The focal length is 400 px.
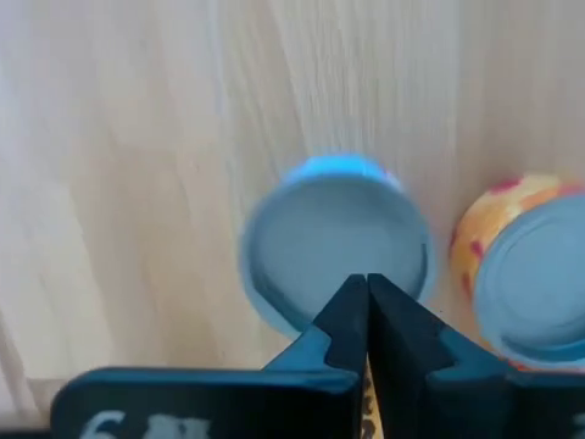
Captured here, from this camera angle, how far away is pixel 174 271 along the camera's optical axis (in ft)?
1.139

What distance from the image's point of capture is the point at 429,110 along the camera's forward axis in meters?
0.146

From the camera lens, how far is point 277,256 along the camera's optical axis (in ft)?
0.469

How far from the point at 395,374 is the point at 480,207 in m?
0.095

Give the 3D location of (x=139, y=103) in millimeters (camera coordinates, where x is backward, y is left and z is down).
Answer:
(-306, 114, -87)

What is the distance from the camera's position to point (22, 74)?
1.013 feet

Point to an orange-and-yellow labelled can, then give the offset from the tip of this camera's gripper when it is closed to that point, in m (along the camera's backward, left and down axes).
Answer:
(567, 274), offset (-0.019, -0.075, -0.001)

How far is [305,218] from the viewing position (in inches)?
5.52

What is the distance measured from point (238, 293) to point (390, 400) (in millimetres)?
280

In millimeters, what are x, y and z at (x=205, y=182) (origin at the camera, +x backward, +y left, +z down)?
(-320, 68, -29)

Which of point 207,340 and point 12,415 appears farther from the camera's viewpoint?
point 12,415

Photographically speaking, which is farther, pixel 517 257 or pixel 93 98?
pixel 93 98

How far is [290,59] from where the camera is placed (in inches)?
5.73

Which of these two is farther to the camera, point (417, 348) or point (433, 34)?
point (433, 34)

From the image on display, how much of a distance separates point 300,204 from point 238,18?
7.0 centimetres

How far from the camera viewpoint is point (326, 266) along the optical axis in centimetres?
14.2

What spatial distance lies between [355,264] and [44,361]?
37.8cm

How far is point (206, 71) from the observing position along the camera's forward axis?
29.4cm
